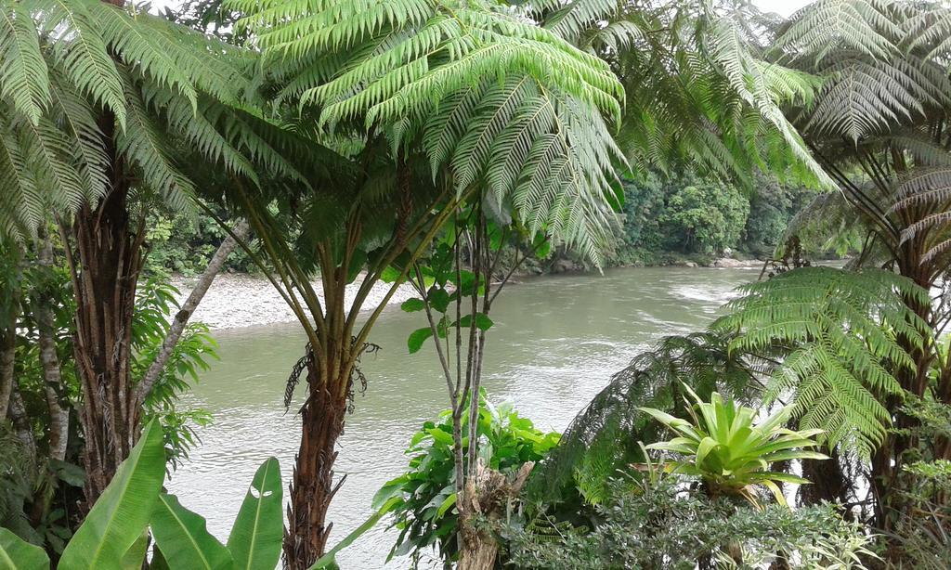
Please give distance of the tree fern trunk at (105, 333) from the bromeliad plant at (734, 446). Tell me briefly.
Approximately 2.87 m.
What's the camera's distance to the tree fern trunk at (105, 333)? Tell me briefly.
Close to 3.97 m.
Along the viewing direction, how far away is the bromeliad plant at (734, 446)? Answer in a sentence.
The bromeliad plant at (734, 446) sits about 3.84 m away.
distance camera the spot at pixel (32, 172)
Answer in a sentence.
It's 3.29 m away.
